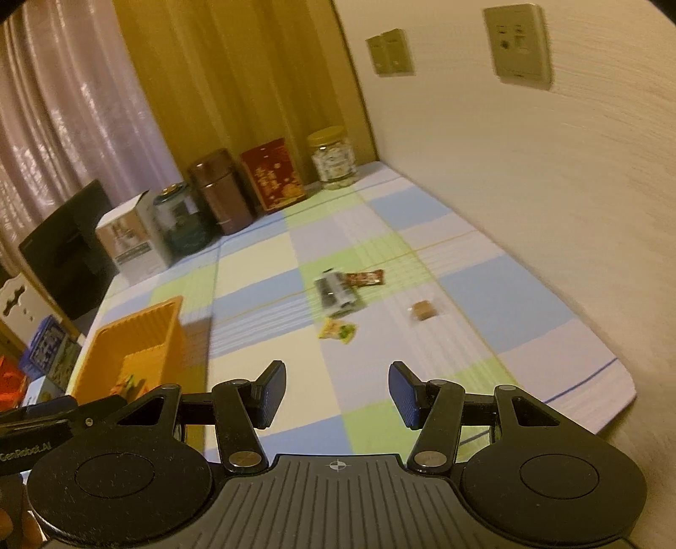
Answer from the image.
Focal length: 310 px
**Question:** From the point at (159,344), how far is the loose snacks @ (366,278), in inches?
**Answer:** 14.7 inches.

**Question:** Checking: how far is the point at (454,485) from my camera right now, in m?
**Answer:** 0.049 metres.

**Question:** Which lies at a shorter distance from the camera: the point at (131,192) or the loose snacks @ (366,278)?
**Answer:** The loose snacks @ (366,278).

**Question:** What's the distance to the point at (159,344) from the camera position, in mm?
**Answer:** 490 millimetres.

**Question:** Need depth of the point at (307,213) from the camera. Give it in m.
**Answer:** 0.688 metres.

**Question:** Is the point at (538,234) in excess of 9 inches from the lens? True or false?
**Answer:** True.

